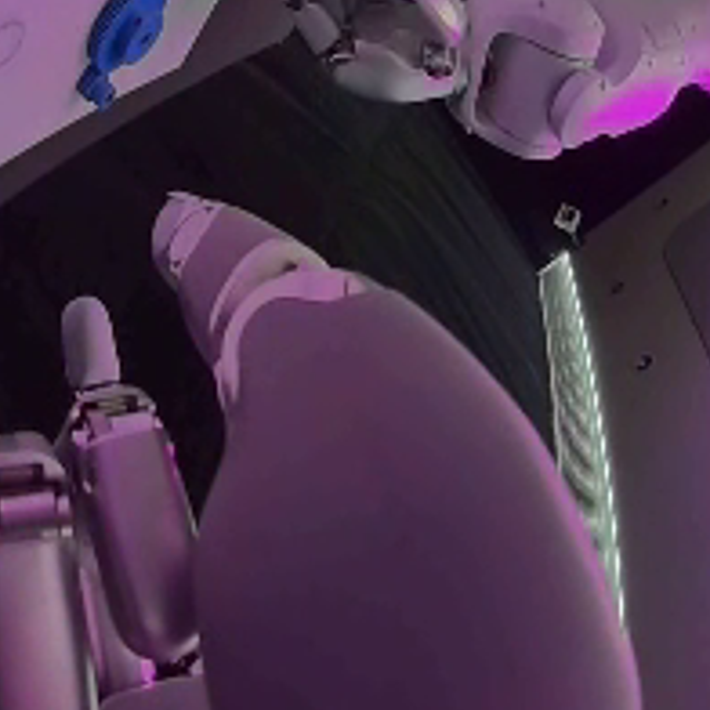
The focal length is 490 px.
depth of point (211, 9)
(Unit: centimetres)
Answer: Close to 38.9 cm.
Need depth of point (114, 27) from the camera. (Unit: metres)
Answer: Looks like 0.233 m.
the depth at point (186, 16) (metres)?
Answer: Looks like 0.343 m.
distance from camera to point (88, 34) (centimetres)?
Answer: Estimated at 23.3 cm.
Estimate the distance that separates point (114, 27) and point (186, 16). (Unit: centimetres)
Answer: Estimated: 12.9 cm.
